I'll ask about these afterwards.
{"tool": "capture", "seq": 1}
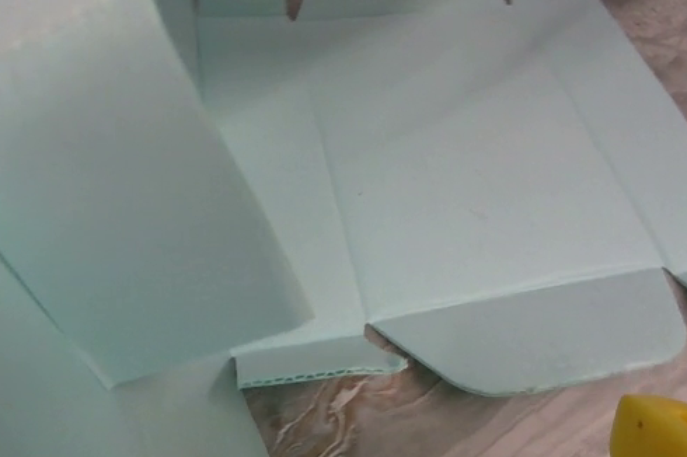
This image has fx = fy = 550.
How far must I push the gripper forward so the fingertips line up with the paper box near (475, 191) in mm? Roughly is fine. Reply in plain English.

Around 113 millimetres to go.

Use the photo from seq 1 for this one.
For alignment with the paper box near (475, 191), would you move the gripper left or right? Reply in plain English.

Hmm, right.

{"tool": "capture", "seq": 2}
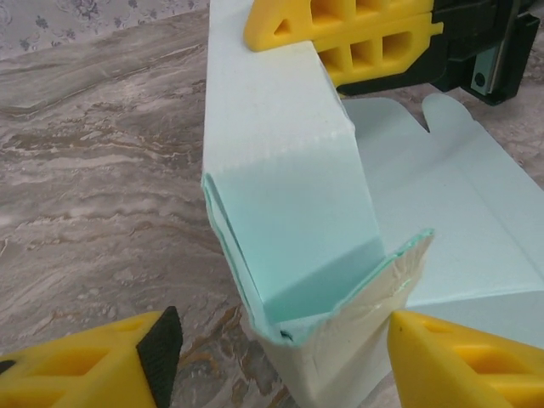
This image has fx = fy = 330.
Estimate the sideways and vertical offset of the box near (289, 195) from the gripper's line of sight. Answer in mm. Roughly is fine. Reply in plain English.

Just 2 millimetres right and 38 millimetres up.

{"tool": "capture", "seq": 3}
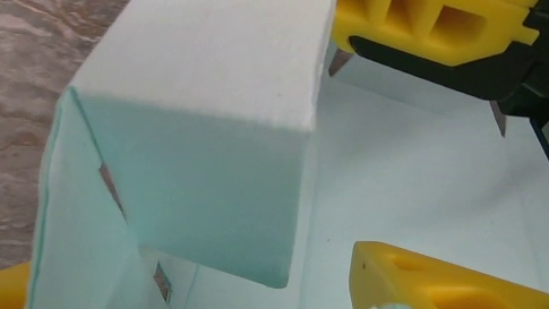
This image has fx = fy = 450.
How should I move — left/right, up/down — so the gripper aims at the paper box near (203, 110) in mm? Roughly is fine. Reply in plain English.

Approximately 5 millimetres left and 42 millimetres up.

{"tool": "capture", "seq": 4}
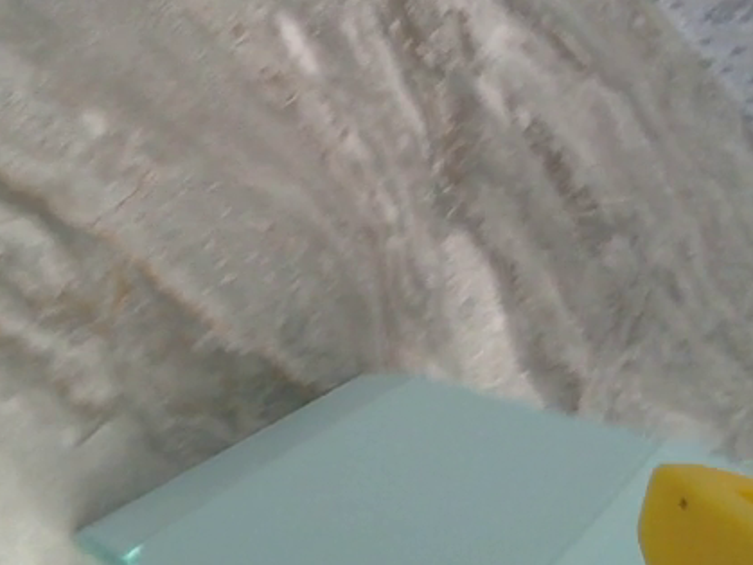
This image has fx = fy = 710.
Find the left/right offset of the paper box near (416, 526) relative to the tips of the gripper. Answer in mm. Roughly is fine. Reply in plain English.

Maybe 37 millimetres right.

